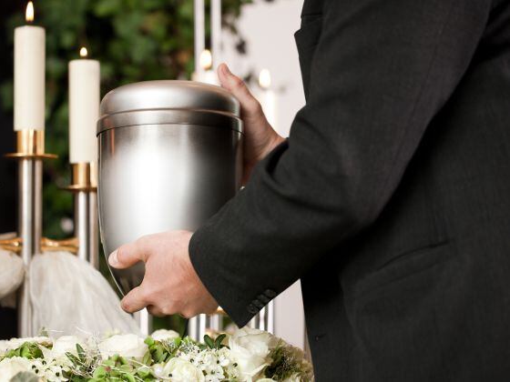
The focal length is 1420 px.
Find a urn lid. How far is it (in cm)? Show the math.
Location: (169, 105)
Edge pixels: (100, 107), (239, 105)
Size in pixels = sqrt((239 - 100)^2 + (107 - 105)^2) = 139 px
Physical size: about 17.3 cm
Depth = focal length * physical size / size in pixels = 1420 * 17.3 / 139 = 176.7 cm
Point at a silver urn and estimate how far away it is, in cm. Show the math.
Location: (164, 161)
Edge pixels: (111, 272), (200, 83)
Size in pixels = sqrt((200 - 111)^2 + (272 - 83)^2) = 209 px
Physical size: about 26.2 cm
Depth = focal length * physical size / size in pixels = 1420 * 26.2 / 209 = 178.0 cm
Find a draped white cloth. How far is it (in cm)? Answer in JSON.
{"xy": [57, 293], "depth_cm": 230.8}
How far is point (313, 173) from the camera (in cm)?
161.0
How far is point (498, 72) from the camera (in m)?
1.63
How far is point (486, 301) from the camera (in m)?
1.60
